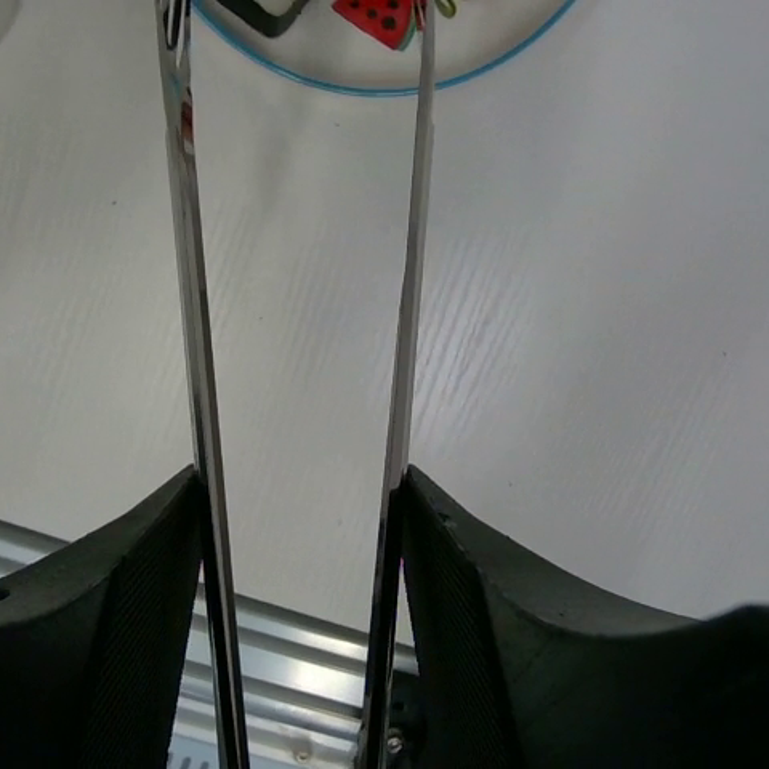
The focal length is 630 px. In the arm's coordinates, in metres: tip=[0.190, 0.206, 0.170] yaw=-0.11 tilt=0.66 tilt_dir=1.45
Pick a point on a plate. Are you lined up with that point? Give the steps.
Plate: at (322, 52)
Spot straight below the gripper: (299, 361)
Error right in the image ≈ 0.008 m
Error up in the image ≈ 0.136 m
Image right, in the arm's axes = (cos(yaw), sin(yaw)) = (cos(-0.11), sin(-0.11)) = (0.994, -0.110)
Image up, in the arm's axes = (-sin(yaw), cos(yaw)) = (0.110, 0.994)
Move = error right · image right + error up · image up = 0.008 · (0.994, -0.110) + 0.136 · (0.110, 0.994) = (0.023, 0.134) m
New position = tip + move = (0.190, 0.206) + (0.023, 0.134) = (0.213, 0.340) m
Length of the move = √(0.023² + 0.134²) = 0.136 m
Lined up (within 0.02 m)? 0.136 ≥ 0.02, so no
